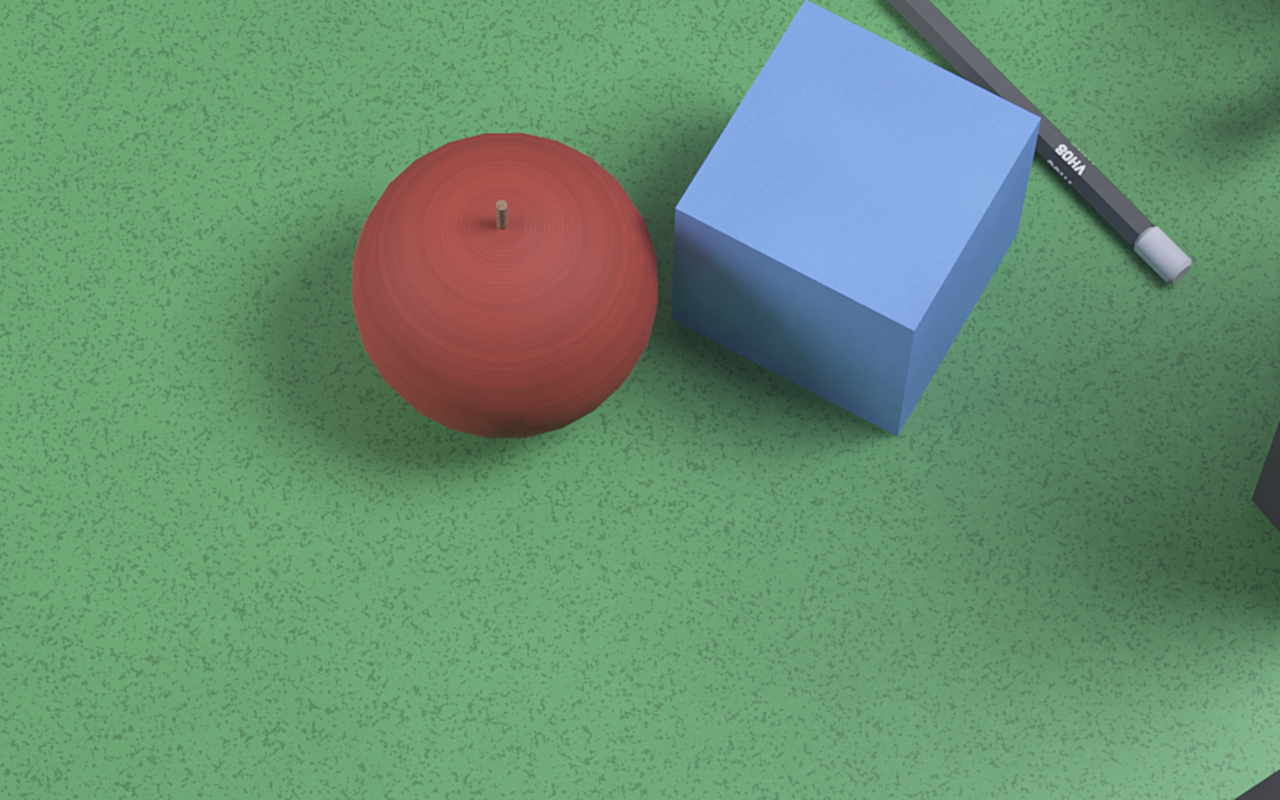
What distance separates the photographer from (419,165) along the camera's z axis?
3.353ft

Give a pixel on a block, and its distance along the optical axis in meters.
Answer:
(851, 216), 1.010 meters

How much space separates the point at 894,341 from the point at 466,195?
0.101 meters

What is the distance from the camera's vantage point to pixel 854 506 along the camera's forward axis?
3.437ft

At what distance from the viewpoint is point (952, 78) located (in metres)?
1.023

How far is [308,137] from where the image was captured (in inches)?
42.68

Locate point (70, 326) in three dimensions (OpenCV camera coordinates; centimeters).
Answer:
(-13.5, -1.7, 106.4)

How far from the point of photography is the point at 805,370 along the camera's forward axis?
3.445 ft

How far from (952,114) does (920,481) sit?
0.089 m

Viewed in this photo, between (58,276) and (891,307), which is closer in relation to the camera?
(891,307)

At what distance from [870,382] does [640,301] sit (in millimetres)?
59

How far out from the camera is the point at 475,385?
1.008 meters

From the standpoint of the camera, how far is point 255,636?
1034 millimetres

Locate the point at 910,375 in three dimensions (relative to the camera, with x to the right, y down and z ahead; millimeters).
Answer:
(62, -6, 1026)

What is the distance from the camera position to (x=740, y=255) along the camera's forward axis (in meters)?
1.013

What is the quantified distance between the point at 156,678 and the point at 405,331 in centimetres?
10.0
